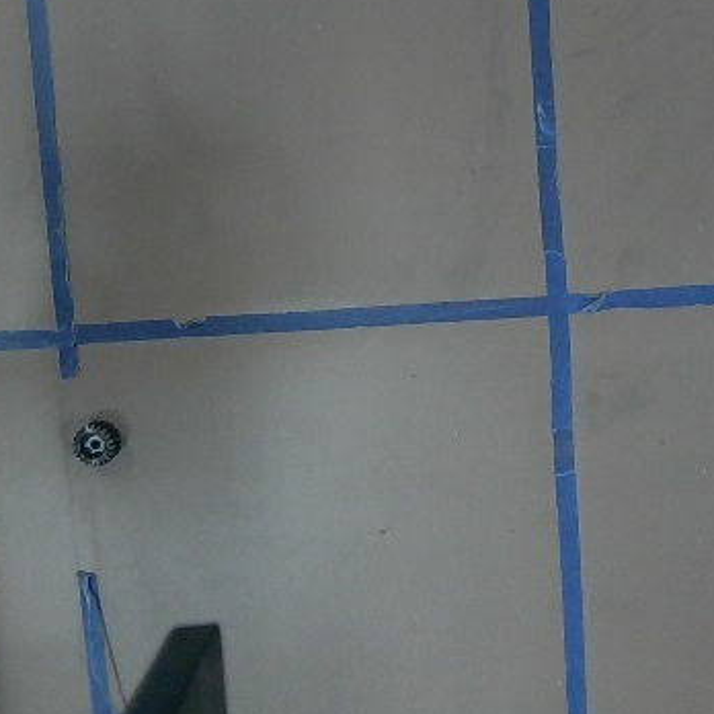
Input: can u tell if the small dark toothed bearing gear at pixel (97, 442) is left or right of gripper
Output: Left.
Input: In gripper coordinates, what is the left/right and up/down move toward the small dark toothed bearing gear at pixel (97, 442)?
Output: 0.183 m to the left, 0.050 m down.
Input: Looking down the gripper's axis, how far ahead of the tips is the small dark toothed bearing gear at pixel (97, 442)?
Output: 0.314 m.
